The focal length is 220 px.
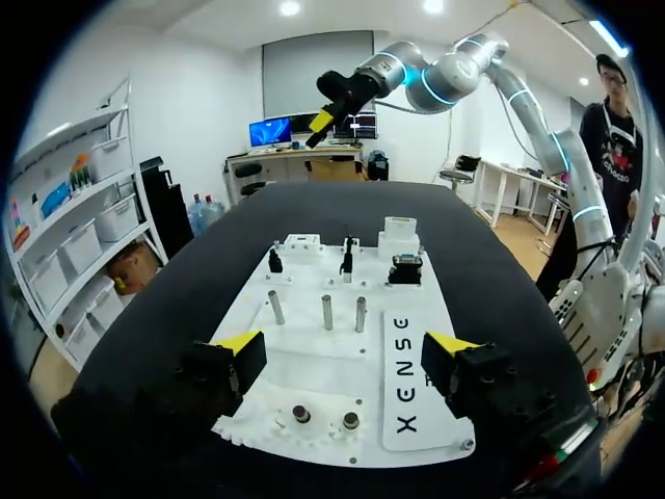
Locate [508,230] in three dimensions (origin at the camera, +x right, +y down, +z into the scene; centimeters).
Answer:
(214.6, -30.8, 222.8)

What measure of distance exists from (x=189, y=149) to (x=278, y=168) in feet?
4.446

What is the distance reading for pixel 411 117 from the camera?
2.425 meters

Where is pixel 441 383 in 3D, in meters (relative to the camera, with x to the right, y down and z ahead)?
(0.044, 0.057, 0.078)

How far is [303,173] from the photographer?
110.85 inches

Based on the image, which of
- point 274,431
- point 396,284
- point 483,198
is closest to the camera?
point 274,431

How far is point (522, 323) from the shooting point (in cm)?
19.4

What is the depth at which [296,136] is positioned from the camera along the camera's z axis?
2.810 meters

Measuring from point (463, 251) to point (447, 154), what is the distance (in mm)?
2868

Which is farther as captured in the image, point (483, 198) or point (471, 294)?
point (483, 198)

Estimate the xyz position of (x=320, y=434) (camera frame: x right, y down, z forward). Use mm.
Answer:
(-16, 128, 116)

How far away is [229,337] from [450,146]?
124.47 inches

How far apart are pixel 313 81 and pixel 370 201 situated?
309.0 centimetres

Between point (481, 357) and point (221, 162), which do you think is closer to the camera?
point (481, 357)

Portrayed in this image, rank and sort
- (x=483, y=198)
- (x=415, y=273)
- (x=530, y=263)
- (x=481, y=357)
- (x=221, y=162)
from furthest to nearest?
(x=483, y=198), (x=221, y=162), (x=530, y=263), (x=415, y=273), (x=481, y=357)

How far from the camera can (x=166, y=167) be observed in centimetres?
144.1

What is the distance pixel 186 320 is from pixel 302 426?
0.198m

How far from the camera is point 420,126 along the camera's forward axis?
96.67 inches

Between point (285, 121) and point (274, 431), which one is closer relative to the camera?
point (274, 431)

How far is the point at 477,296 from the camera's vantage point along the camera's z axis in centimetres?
24.6

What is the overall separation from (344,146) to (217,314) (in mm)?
2617

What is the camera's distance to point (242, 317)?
0.222 m

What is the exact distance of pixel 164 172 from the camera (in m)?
1.188
